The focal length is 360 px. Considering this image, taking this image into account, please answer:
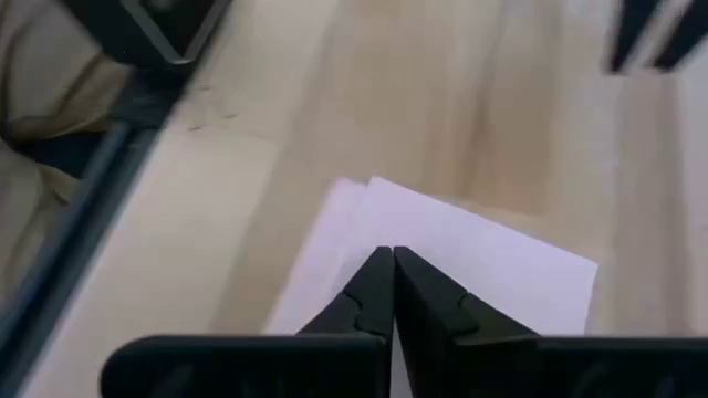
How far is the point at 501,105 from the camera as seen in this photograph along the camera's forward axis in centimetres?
12.7

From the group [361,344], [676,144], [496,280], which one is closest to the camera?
[361,344]

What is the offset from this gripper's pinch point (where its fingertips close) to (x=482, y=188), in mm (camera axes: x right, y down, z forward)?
(32, -22, 9)

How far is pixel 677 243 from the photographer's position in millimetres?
114

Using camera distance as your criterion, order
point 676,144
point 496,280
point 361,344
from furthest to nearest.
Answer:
point 676,144, point 496,280, point 361,344

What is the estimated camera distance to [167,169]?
0.376 feet

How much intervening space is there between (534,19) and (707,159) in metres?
0.079

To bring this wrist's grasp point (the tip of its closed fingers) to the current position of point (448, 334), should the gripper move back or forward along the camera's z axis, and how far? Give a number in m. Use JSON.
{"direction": "back", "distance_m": 0.052}

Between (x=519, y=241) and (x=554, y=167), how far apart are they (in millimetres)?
33

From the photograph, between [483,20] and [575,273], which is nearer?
[575,273]

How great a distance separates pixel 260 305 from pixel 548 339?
0.084m

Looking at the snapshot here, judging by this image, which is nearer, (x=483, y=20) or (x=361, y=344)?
(x=361, y=344)

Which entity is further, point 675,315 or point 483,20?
point 483,20

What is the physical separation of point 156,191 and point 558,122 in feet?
0.453

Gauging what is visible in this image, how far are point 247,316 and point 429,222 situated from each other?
60mm

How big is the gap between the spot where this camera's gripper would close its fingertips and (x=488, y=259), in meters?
0.029

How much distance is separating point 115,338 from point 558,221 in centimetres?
13.7

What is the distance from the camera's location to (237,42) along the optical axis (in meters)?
0.130

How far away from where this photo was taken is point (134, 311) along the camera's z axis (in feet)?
0.331

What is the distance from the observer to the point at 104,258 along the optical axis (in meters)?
0.106

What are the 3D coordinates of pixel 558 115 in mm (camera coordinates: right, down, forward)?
(73, -31, 127)

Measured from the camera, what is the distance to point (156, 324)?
10.0 centimetres

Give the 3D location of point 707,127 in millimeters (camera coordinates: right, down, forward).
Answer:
(126, -26, 127)

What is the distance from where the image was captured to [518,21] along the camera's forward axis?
13.9 centimetres

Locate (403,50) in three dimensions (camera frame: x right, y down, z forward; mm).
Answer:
(18, -56, 132)

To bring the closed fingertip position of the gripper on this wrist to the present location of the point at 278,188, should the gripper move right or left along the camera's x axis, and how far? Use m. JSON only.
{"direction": "left", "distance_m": 0.035}

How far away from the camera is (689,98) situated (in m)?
0.130
